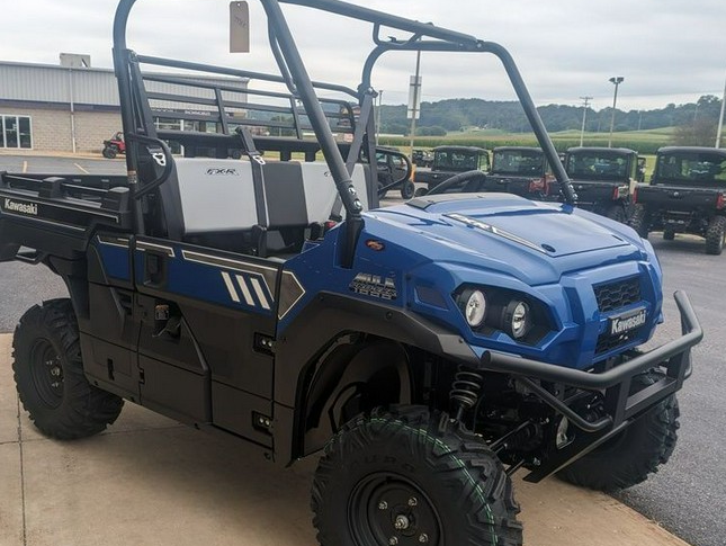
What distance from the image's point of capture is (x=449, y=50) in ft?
12.6

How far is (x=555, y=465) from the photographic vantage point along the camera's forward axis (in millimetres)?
2685

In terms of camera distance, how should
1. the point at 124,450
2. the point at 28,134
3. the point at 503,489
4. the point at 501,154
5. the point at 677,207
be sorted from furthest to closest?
the point at 28,134 > the point at 501,154 > the point at 677,207 > the point at 124,450 > the point at 503,489

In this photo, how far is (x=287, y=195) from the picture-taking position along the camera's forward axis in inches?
147

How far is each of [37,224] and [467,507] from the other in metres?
2.78

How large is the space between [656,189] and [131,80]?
1296 centimetres

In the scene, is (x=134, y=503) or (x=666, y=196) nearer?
(x=134, y=503)

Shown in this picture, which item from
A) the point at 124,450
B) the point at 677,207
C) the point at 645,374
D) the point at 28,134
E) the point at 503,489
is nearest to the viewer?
the point at 503,489

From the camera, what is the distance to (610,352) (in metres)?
2.71

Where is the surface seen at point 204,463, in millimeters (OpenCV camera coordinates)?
(-834, 1000, 3877)

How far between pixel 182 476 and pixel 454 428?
179 centimetres

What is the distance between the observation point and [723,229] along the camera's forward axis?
46.2ft

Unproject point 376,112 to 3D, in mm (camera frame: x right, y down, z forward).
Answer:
(80, -966, 4576)

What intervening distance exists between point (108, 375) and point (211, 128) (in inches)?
140

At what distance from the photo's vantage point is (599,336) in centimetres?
261

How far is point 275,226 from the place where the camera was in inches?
144

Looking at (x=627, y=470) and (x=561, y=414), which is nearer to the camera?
(x=561, y=414)

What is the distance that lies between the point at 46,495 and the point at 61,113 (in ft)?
126

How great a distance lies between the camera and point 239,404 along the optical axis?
3083mm

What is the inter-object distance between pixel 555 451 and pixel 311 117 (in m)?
1.49

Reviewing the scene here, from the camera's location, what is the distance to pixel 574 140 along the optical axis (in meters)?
61.3

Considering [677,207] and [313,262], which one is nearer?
[313,262]

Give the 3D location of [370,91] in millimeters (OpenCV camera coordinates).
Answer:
(44, -1036, 4363)
